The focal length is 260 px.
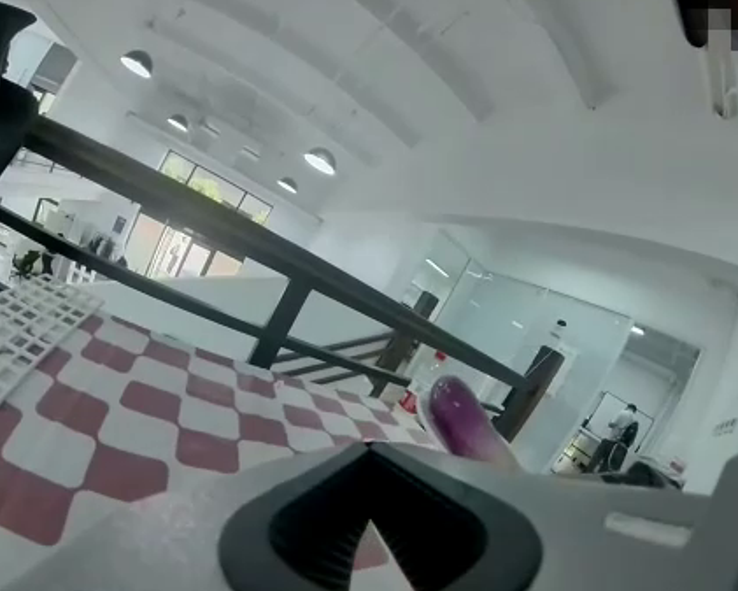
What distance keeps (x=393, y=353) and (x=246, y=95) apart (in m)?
5.023

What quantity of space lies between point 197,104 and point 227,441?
657.5 cm

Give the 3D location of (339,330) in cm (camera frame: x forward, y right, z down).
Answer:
(253.9, -28.9, 34.0)

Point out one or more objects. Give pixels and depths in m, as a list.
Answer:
- eggplant (458,409): 0.221 m

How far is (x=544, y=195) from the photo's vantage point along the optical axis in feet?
7.226

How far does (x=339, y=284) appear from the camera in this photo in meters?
0.731

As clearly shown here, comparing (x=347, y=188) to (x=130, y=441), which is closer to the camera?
(x=130, y=441)

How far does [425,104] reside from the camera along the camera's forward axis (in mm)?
3362

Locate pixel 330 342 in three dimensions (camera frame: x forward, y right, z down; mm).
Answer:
(2512, -373, 457)

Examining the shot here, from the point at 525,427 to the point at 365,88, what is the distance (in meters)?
5.390

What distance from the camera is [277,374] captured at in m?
0.624

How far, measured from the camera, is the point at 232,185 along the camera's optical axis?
18.329ft

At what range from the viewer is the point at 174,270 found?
4.786m

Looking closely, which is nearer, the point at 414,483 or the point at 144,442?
the point at 414,483

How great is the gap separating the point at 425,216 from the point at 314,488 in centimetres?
377.5

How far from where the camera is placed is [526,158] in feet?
8.197

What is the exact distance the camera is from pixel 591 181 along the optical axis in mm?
1845

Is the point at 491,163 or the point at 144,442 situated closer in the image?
the point at 144,442
